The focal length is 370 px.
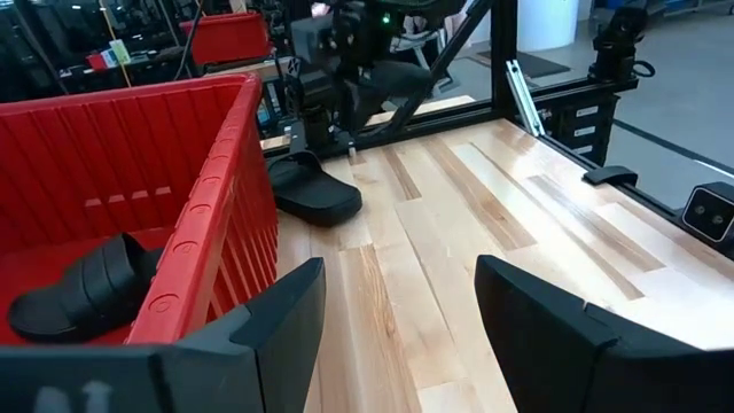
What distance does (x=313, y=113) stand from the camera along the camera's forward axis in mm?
675

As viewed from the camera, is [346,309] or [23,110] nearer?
[346,309]

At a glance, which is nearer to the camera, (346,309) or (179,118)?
(346,309)

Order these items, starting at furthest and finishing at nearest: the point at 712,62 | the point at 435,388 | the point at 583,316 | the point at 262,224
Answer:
the point at 712,62
the point at 262,224
the point at 435,388
the point at 583,316

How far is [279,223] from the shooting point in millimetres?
572

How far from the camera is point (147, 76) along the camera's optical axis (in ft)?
14.04

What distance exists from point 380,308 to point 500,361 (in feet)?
0.99

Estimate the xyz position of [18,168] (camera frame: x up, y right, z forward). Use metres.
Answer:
(0.057, -0.473, 0.496)

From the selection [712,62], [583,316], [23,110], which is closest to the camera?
[583,316]

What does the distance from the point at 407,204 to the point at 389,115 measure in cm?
39.5

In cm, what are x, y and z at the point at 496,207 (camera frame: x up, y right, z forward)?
(0.5, 17.2, 50.6)

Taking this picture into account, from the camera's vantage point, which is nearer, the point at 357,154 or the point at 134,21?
the point at 357,154

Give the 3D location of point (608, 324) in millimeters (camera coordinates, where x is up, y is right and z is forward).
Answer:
(-20, 42, 65)

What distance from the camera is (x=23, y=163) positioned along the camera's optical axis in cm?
49.4

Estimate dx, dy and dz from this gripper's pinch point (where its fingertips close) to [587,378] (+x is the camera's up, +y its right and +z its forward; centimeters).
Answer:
(-0.8, 2.5, -5.0)

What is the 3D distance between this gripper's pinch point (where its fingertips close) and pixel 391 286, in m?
0.31

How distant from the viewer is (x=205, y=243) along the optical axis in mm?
157

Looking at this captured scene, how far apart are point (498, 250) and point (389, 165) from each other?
300 millimetres

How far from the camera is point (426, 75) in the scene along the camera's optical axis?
0.39 metres

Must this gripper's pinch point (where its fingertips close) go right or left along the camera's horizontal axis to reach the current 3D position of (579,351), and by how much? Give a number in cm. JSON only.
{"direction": "right", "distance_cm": 2.5}

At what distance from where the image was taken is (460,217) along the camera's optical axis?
49.8 centimetres

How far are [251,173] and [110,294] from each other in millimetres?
196

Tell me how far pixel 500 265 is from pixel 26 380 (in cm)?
9.1

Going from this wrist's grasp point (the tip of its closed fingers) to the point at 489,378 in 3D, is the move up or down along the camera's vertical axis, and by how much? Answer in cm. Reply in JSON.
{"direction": "down", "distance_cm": 11.7}

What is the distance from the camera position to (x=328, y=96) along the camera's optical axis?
0.65 m

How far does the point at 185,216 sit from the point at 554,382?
0.549 ft

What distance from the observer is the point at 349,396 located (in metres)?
0.31
